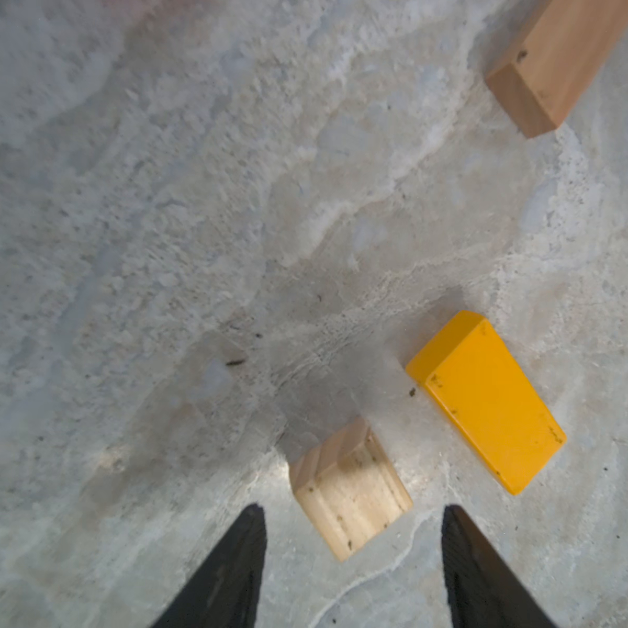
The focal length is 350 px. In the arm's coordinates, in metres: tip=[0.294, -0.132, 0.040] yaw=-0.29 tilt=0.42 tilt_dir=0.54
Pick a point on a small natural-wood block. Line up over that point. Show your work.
Small natural-wood block: pixel (350, 488)
Spot straight below the gripper: (344, 491)
Error right in the image ~ 0.002 m
Error up in the image ~ 0.001 m
Image right, in the arm's axes = (cos(yaw), sin(yaw)) = (cos(-0.29), sin(-0.29)) = (0.958, -0.286)
Image up, in the arm's axes = (-sin(yaw), cos(yaw)) = (0.286, 0.958)
Move = error right * image right + error up * image up = 0.002 * (0.958, -0.286) + 0.001 * (0.286, 0.958) = (0.002, 0.000) m
New position = tip + move = (0.294, -0.132) + (0.002, 0.000) = (0.296, -0.132) m
Length of the move = sqrt(0.002**2 + 0.000**2) = 0.002 m
Lined up already (within 0.02 m)? 0.002 < 0.02, so yes
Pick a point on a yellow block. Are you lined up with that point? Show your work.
Yellow block: pixel (485, 400)
Spot straight below the gripper: (344, 491)
Error right in the image ~ 0.047 m
Error up in the image ~ 0.022 m
Image right, in the arm's axes = (cos(yaw), sin(yaw)) = (cos(-0.29), sin(-0.29)) = (0.958, -0.286)
Image up, in the arm's axes = (-sin(yaw), cos(yaw)) = (0.286, 0.958)
Move = error right * image right + error up * image up = 0.047 * (0.958, -0.286) + 0.022 * (0.286, 0.958) = (0.051, 0.008) m
New position = tip + move = (0.294, -0.132) + (0.051, 0.008) = (0.345, -0.124) m
Length of the move = sqrt(0.051**2 + 0.008**2) = 0.052 m
Lined up (within 0.02 m)? 0.052 >= 0.02, so no
